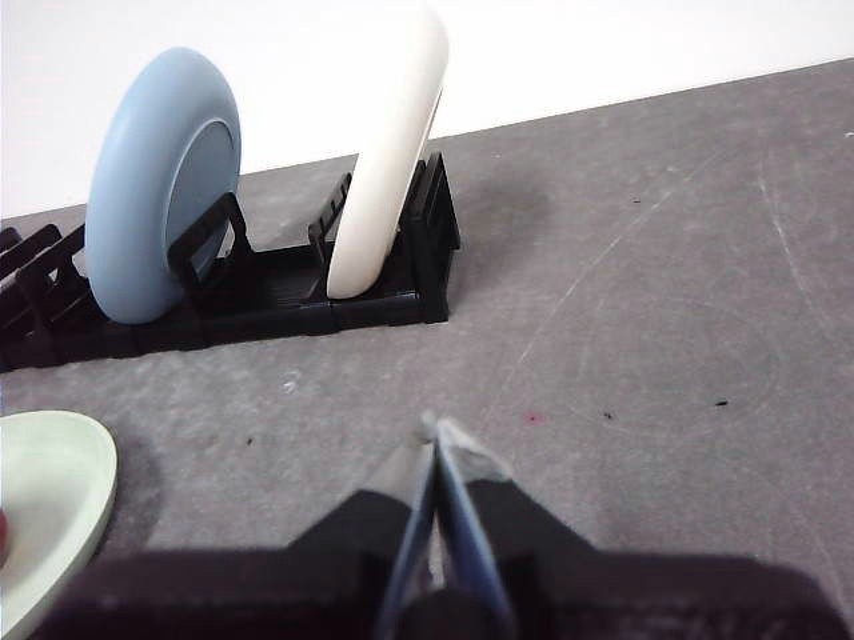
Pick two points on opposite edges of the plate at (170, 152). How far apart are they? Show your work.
Actual size ≈ 17.5 cm
Opposite edges: (99, 303), (216, 68)
Size in pixels = sqrt((216 - 99)^2 + (303 - 68)^2) = 263 px
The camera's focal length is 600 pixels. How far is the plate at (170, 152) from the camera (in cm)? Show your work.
Depth = focal length * actual size / size in pixels = 600 * 17.5 / 263 = 39.9 cm
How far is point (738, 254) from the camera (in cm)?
39.1
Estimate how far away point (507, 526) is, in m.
0.086
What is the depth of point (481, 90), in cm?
71.6
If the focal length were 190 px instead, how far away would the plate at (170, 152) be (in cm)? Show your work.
Depth = focal length * actual size / size in pixels = 190 * 17.5 / 263 = 12.6 cm
